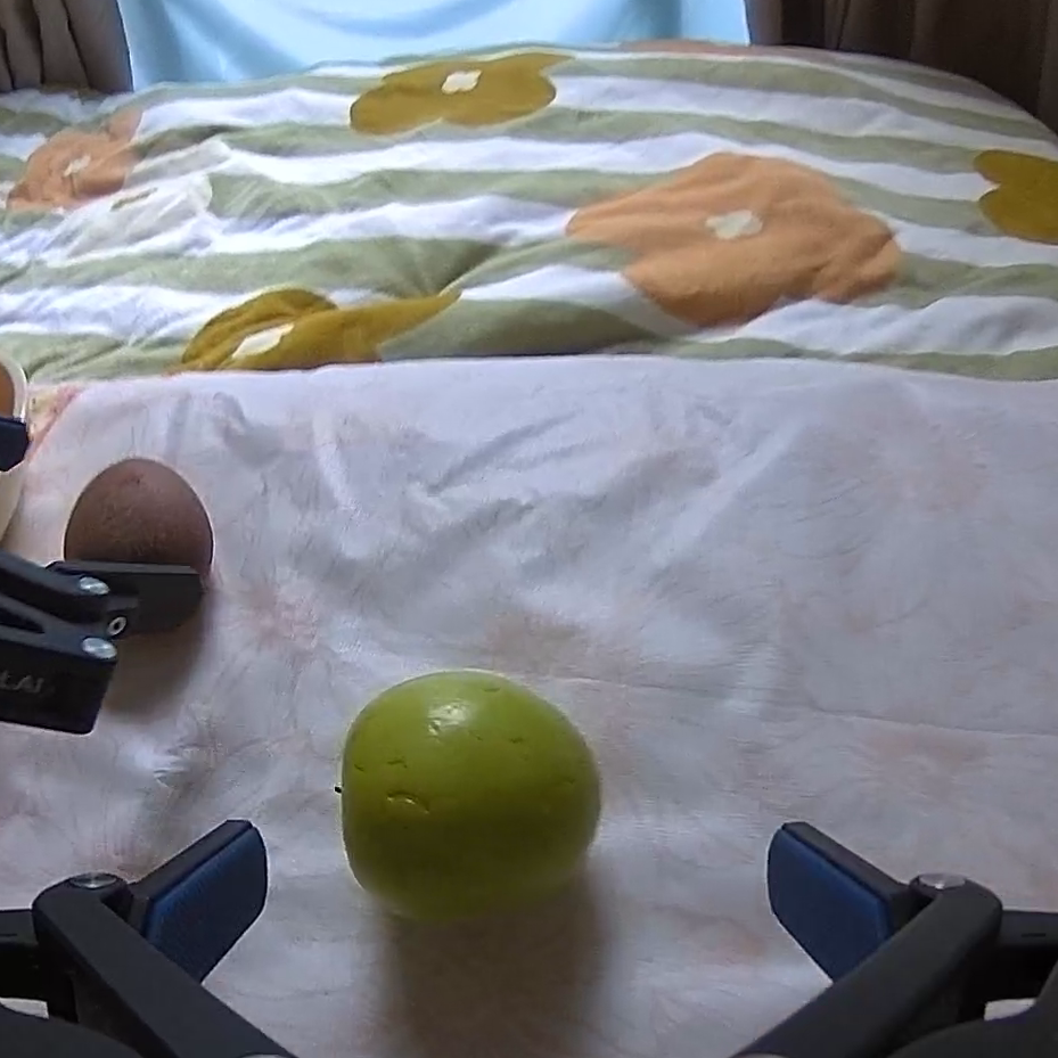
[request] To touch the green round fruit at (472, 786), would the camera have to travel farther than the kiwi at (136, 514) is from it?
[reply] no
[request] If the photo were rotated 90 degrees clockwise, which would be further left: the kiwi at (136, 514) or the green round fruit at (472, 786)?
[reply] the green round fruit
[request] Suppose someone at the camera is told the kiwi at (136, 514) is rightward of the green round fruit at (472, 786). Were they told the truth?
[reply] no
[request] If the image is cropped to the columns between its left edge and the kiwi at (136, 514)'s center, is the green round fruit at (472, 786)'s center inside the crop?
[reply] no
